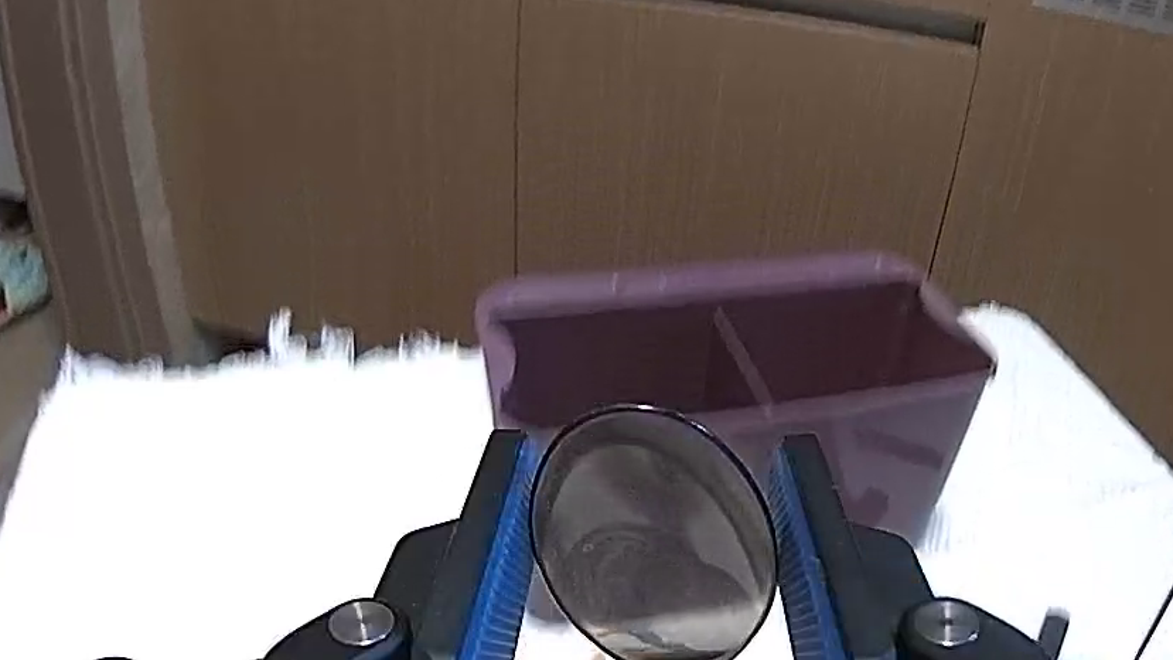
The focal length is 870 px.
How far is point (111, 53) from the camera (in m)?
0.87
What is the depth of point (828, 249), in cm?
87.9
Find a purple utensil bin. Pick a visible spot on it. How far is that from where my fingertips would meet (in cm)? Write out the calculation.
Where the fingertips would meet: pixel (656, 459), depth ≈ 13.1 cm
Purple utensil bin: pixel (855, 353), depth ≈ 37.5 cm
Ahead = object depth - fingertip depth = 37.5 - 13.1 = 24.4 cm
Right of the fingertips ≈ 8.7 cm
Down from the fingertips ≈ 1.8 cm
Distance = √(ahead² + right² + down²) = √(24.4² + 8.7² + 1.8²) = 26.0 cm
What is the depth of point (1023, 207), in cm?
81.6
